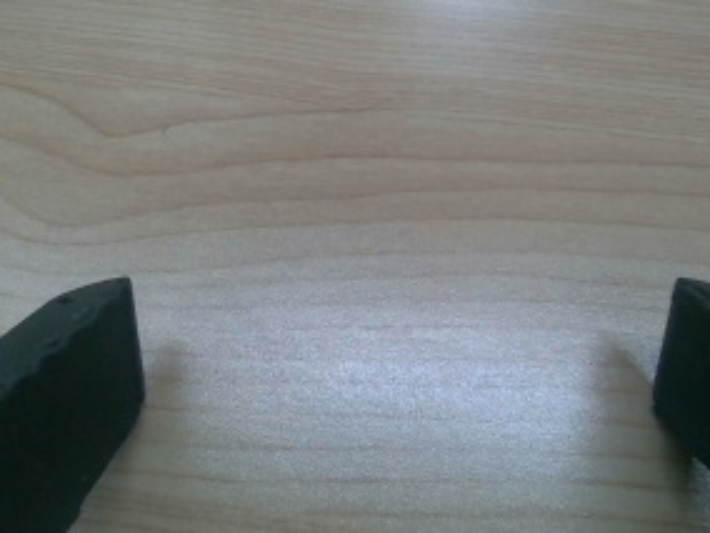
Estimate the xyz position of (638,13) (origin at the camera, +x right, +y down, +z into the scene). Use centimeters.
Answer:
(7.7, -6.8, 14.7)

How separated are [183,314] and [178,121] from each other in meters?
0.049

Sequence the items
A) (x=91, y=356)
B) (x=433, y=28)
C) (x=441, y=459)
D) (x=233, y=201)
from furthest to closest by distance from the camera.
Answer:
(x=433, y=28) → (x=233, y=201) → (x=441, y=459) → (x=91, y=356)

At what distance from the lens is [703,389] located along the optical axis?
2.93 inches

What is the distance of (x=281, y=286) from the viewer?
0.110m

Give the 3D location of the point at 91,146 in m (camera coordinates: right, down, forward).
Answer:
(-0.061, -0.028, 0.125)

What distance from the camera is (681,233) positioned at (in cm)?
11.7

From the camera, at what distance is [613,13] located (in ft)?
0.482

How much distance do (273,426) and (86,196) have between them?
0.218 ft

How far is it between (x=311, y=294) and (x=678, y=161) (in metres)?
0.090

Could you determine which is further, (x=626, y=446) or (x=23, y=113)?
(x=23, y=113)

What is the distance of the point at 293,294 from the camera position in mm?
110

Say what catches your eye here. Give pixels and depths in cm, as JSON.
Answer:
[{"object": "table", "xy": [346, 156], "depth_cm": 12.5}]

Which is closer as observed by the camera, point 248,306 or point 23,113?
point 248,306

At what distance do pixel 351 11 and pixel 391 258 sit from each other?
0.075 meters

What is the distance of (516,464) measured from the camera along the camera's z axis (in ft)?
0.315

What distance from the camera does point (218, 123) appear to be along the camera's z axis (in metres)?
0.129

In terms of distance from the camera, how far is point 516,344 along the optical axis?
0.347 feet
